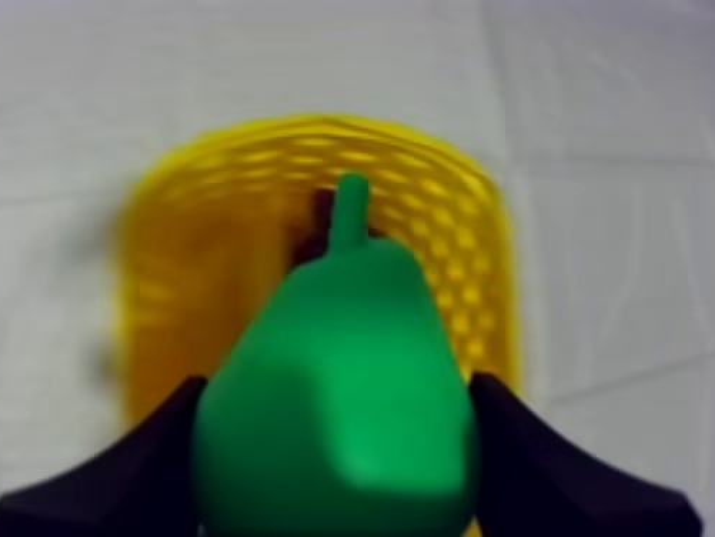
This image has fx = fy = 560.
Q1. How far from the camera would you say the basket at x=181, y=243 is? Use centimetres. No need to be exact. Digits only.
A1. 29

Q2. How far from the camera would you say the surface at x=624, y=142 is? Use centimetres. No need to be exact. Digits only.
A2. 41

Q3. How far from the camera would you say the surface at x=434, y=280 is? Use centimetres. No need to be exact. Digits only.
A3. 32

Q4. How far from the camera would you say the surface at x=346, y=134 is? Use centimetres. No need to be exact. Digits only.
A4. 25

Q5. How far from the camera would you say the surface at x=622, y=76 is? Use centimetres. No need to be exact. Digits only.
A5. 42

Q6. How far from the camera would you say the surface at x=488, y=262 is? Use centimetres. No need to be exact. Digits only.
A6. 28

